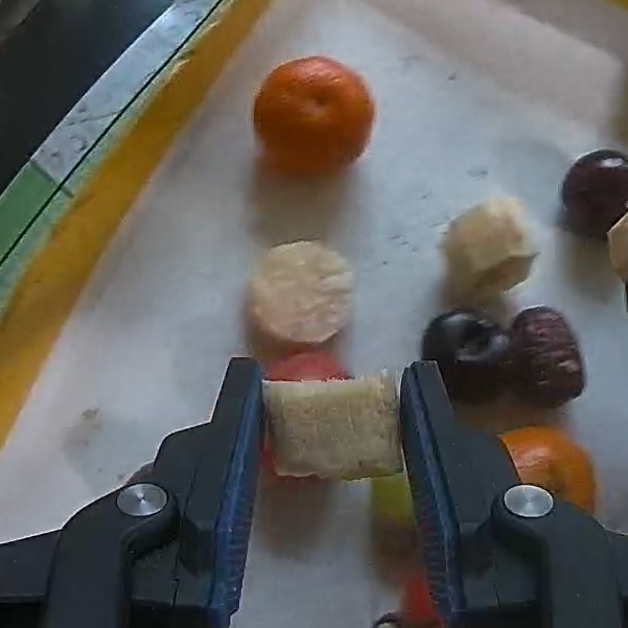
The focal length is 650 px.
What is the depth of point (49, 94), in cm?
22.6
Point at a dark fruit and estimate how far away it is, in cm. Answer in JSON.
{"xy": [468, 346], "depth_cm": 16.4}
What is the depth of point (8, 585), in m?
0.06
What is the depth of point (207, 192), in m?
0.20
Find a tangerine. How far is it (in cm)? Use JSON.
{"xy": [311, 110], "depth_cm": 18.1}
